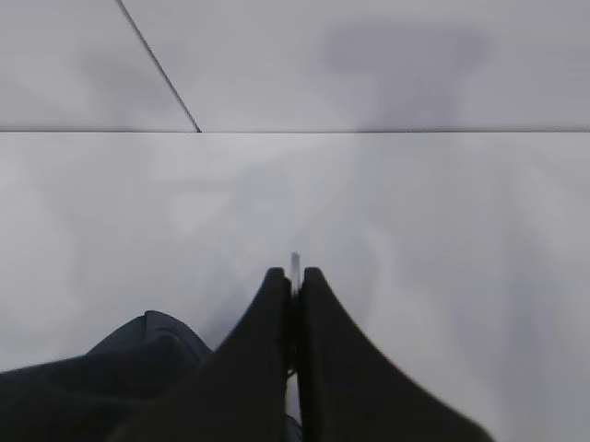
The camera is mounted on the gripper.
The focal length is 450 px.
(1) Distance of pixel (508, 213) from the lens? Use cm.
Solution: 29.9 centimeters
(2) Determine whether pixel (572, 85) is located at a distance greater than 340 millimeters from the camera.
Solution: no
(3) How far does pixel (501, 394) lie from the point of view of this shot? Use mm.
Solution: 250 millimeters
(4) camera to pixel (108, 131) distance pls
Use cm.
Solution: 40.4 centimeters
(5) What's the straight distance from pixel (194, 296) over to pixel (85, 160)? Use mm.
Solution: 168 millimeters
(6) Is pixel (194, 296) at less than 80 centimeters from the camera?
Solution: yes
